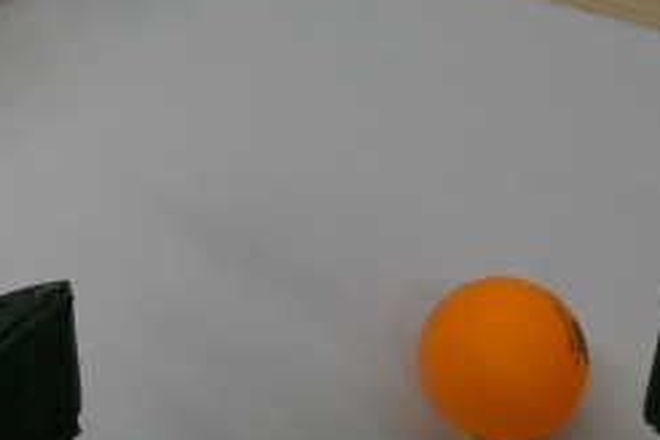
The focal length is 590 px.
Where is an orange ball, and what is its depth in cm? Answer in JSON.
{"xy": [503, 350], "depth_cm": 13.2}
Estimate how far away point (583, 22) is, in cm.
25.9
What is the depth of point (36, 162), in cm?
22.3
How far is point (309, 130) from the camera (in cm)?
22.7
